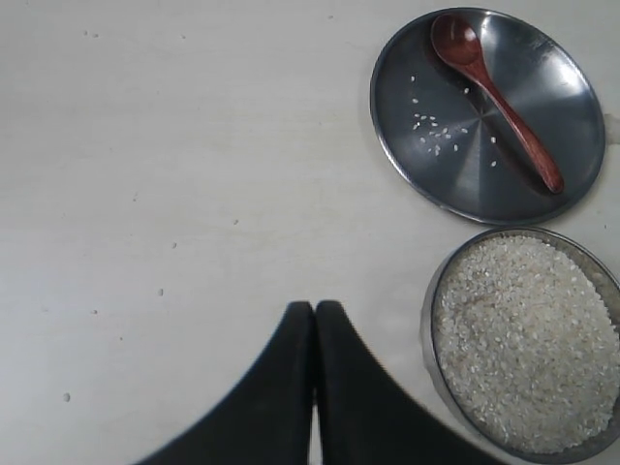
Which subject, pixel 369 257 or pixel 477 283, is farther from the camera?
pixel 369 257

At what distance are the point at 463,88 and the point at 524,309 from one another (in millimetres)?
204

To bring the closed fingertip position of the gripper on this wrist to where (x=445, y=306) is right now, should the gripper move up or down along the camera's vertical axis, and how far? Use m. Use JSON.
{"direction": "down", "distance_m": 0.028}

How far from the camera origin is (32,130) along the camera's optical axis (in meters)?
0.350

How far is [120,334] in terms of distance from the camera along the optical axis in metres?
0.314

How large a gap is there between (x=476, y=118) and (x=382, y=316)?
0.194 m

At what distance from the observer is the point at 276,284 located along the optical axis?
34.2 centimetres

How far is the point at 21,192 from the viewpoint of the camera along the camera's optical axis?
334 millimetres

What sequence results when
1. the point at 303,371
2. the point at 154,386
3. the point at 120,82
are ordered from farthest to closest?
the point at 120,82, the point at 154,386, the point at 303,371

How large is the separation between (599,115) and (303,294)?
11.94 inches

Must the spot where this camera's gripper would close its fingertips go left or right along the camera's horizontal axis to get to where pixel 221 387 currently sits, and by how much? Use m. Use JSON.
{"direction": "left", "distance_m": 0.058}

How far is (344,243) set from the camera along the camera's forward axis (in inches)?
14.22

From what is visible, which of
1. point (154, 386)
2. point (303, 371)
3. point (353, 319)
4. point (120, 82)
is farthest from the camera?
point (120, 82)

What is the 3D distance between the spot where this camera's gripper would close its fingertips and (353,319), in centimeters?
23.0

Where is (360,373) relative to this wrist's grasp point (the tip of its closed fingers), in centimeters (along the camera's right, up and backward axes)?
(0.7, 0.4, 3.7)

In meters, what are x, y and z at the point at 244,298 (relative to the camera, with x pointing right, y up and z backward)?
(-0.044, -0.062, -0.334)

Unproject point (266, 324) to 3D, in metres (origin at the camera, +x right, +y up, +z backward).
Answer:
(-0.029, -0.079, -0.331)

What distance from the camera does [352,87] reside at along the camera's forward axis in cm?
40.8

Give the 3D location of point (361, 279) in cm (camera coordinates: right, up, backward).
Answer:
(4.0, -5.1, -35.4)

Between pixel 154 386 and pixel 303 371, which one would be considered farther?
pixel 154 386

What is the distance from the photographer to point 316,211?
14.40 inches

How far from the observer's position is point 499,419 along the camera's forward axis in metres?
0.279

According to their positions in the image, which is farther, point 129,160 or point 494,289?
point 129,160

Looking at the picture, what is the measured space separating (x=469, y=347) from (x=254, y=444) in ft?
0.854

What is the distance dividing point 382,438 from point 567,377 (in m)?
0.286

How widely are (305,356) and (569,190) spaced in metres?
0.376

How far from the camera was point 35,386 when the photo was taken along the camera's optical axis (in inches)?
11.68
